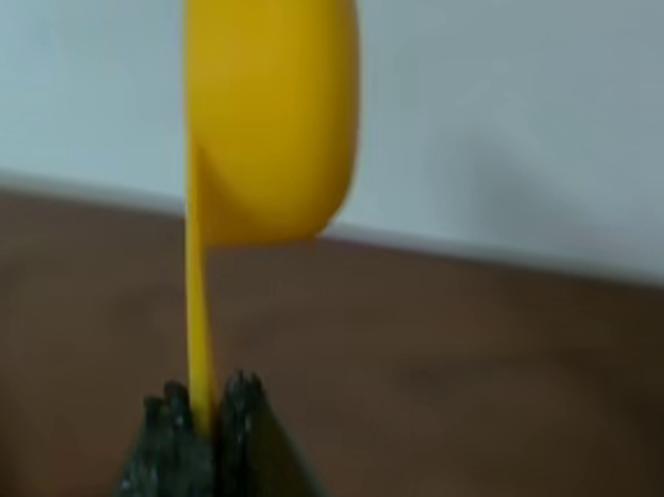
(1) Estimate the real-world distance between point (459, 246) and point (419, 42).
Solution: Around 14.8 cm.
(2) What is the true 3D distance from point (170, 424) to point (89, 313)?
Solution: It comes to 44.2 cm.
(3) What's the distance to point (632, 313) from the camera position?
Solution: Maybe 46.6 cm.
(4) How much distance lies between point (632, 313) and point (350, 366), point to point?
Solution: That's roughly 16.1 cm.
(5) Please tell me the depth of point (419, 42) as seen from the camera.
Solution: Roughly 42.1 cm.
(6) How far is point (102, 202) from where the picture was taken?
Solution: Roughly 59.3 cm.
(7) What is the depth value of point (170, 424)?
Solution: I'd say 8.7 cm.
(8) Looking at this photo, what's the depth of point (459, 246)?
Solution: That's 51.3 cm.
